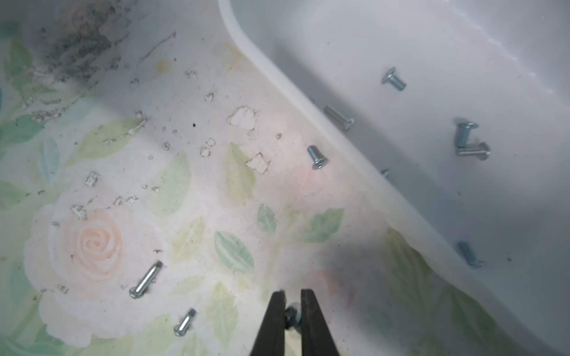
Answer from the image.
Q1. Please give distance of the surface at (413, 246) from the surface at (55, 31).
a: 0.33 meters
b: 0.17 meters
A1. a

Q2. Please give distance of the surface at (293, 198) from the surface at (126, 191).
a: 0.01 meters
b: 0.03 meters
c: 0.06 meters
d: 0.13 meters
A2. d

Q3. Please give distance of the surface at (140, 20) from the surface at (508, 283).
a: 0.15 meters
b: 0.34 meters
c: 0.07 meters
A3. b

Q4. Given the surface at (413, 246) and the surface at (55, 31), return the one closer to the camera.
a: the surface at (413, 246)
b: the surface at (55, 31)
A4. a

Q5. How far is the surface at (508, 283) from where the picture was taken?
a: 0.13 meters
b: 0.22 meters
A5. a

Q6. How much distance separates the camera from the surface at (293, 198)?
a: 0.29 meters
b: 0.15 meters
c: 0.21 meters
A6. b

